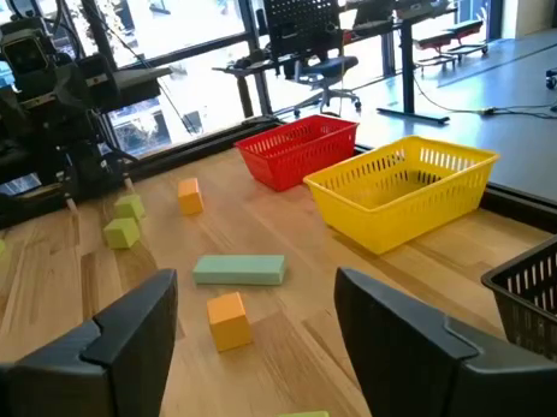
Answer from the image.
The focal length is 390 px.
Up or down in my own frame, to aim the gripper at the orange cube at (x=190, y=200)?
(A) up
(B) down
(B)

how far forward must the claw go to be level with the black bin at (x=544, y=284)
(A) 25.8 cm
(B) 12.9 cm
(B)

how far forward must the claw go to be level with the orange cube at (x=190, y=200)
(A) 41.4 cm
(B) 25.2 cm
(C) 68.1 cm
(A)

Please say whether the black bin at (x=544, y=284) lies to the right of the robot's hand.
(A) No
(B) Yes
(B)

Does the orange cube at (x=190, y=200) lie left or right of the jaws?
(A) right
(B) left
(B)

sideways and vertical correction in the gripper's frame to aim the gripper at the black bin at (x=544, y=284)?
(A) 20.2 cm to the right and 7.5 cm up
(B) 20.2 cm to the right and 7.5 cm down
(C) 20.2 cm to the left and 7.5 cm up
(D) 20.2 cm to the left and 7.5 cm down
(B)

